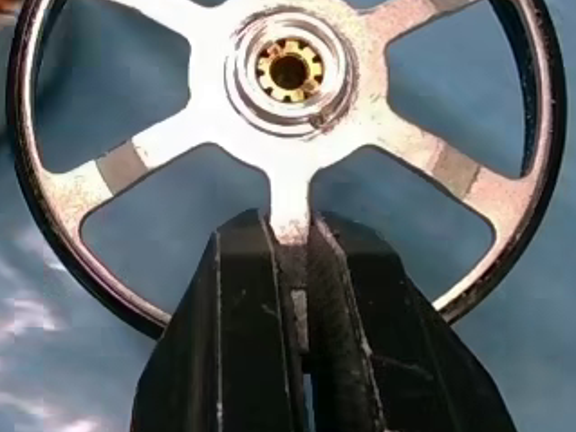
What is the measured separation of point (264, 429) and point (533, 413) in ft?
0.317

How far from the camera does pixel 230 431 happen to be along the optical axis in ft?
0.203

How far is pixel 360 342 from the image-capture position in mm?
72

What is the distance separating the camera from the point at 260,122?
10.1 centimetres

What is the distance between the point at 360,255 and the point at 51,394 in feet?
0.288

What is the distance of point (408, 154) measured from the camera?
103 millimetres

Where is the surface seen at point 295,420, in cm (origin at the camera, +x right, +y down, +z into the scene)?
(0.0, 1.8, 6.4)

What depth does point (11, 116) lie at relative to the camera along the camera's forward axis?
0.315ft

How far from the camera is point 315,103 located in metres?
0.101

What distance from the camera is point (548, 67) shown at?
0.341 feet

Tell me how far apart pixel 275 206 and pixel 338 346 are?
29 millimetres

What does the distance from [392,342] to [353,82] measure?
0.142 ft

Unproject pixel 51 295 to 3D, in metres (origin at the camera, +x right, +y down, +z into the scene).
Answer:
(-0.052, 0.018, 0.154)

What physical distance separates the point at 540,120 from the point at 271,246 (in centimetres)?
4.5

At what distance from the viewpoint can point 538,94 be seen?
0.343ft

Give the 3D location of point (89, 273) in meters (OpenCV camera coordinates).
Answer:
(-0.028, 0.008, 0.097)

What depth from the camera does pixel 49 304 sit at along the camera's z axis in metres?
0.153
